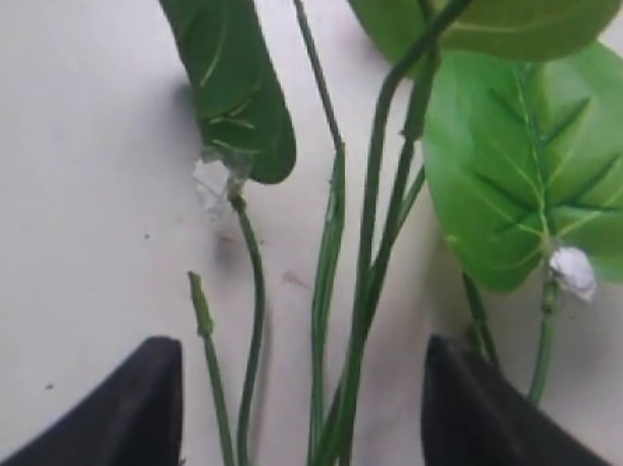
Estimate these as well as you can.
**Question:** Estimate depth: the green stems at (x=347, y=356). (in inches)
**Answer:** 8.8 inches

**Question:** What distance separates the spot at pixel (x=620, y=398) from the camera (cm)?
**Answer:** 22.4 centimeters

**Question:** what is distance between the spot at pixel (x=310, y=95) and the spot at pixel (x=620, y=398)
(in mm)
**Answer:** 143 millimeters

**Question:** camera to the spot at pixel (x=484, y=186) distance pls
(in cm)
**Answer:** 18.0 centimeters

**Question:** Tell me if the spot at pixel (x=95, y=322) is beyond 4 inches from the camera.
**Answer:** yes

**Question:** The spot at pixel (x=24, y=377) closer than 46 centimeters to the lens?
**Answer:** yes

